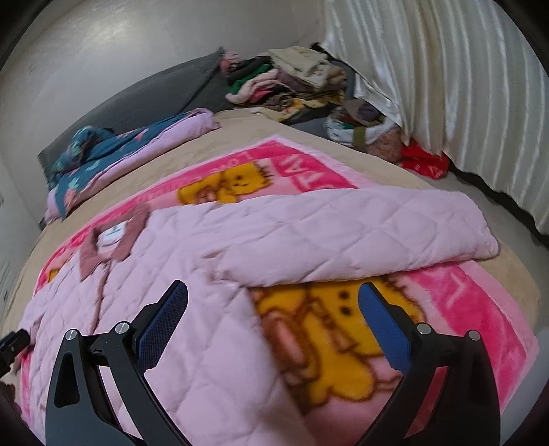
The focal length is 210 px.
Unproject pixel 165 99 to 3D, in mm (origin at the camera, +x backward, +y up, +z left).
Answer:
(-1446, 1116, 958)

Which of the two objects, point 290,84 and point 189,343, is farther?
point 290,84

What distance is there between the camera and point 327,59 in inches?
51.64

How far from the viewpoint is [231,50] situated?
1452 millimetres

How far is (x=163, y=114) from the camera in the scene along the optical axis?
1.491 m

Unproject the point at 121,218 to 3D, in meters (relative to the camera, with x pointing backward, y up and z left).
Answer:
(-0.448, 0.017, 0.396)

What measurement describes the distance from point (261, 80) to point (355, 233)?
4.908 feet

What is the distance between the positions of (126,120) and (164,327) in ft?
6.733

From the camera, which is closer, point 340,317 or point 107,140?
point 340,317

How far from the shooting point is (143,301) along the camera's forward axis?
24.0 cm

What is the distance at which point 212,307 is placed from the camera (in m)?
0.211

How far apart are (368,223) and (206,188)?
0.373 metres

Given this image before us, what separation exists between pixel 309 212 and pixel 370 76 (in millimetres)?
1612

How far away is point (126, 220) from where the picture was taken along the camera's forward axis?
43.7 centimetres

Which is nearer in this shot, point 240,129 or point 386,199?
point 386,199

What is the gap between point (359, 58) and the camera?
3.796ft

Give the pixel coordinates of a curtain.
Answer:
(446, 85)

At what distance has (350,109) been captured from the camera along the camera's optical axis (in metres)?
1.252
